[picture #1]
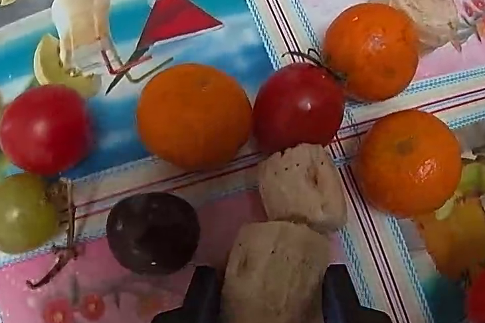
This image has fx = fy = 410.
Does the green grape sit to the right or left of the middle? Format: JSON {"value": "left"}
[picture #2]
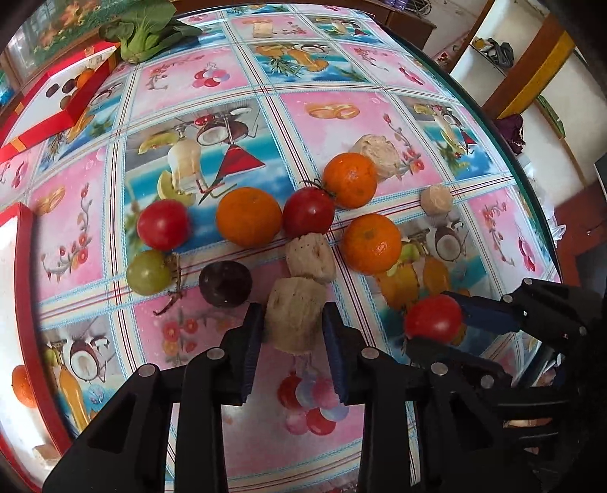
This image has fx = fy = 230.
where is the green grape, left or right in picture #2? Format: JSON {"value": "left"}
